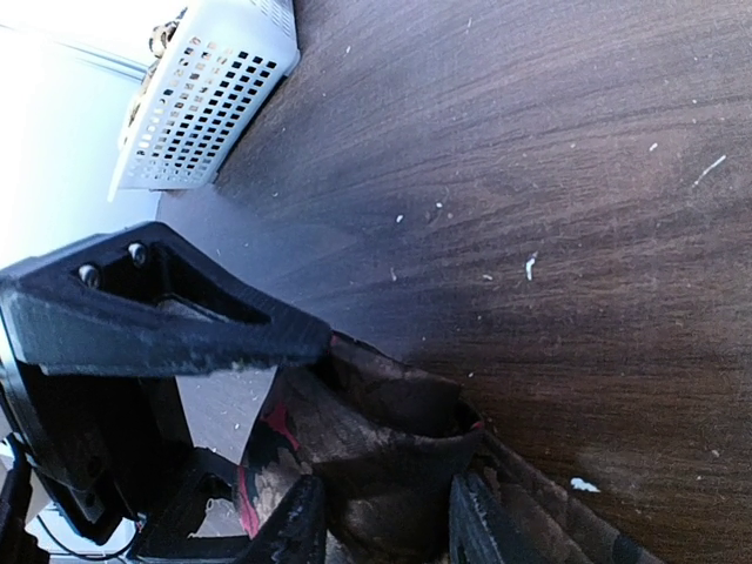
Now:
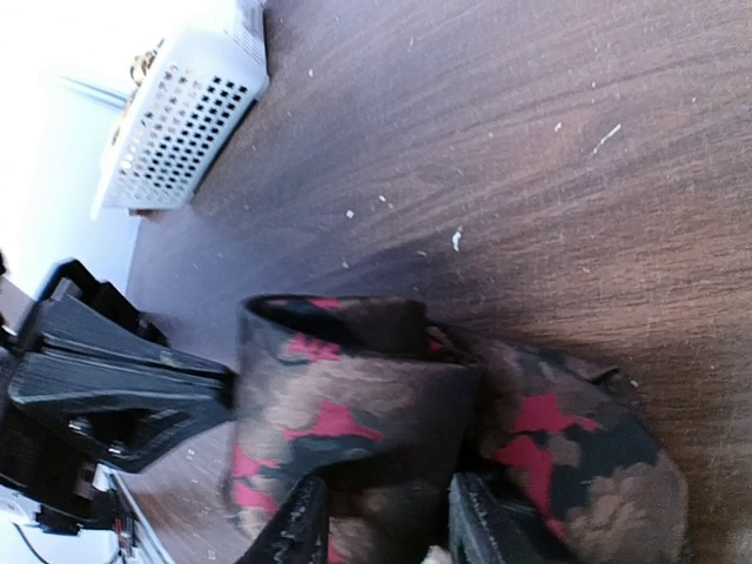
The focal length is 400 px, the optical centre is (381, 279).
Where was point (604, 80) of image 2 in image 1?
[706, 98]
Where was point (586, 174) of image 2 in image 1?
[686, 210]
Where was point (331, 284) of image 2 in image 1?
[377, 298]
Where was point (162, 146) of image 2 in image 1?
[184, 124]
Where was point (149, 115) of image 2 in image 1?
[169, 92]
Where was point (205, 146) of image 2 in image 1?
[229, 124]
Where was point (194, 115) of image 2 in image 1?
[218, 92]
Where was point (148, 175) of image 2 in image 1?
[168, 155]
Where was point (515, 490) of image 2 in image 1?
moved
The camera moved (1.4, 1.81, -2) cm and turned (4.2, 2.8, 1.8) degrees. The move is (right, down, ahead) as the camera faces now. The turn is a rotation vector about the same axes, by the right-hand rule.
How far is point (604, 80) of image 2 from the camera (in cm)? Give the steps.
Match in image 1: (706, 98)
Lens distortion: too large to triangulate
Depth ≈ 11.1 cm
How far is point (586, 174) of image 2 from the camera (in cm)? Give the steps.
Match in image 1: (686, 210)
Lens distortion: too large to triangulate
Depth ≈ 11.1 cm
